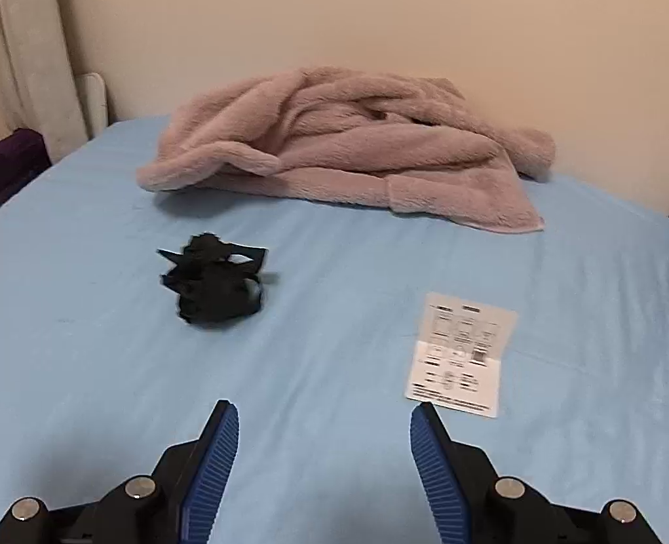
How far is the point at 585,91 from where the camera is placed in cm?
53.9

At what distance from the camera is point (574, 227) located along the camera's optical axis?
528 millimetres

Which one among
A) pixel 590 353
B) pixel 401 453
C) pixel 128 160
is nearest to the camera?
pixel 401 453

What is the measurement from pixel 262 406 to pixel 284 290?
146 mm

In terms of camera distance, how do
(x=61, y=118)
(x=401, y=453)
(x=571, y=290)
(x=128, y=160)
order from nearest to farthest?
(x=401, y=453), (x=571, y=290), (x=128, y=160), (x=61, y=118)

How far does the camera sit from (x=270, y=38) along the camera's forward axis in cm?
72.3

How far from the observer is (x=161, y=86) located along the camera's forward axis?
2.968 feet

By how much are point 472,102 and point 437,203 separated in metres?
0.281

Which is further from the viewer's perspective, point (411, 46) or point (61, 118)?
point (61, 118)

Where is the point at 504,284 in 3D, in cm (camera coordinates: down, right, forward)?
(1.2, 20.1, 44.7)

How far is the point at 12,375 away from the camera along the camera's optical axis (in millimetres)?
371

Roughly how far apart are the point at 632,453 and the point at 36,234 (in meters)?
0.929

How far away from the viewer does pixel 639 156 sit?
55.0 cm

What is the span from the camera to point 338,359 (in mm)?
381

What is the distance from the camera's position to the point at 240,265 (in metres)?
0.412

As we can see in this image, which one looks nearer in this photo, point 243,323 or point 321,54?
point 243,323

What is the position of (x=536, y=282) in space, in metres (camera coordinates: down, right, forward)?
(0.009, 0.246, 0.448)

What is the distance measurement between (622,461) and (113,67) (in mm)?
1337

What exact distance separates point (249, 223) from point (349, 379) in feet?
0.925

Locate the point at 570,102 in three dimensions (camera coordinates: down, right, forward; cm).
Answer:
(-30.1, 40.4, 56.5)

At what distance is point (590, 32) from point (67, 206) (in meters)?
0.982

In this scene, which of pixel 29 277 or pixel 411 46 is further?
pixel 411 46

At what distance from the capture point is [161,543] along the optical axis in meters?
0.058
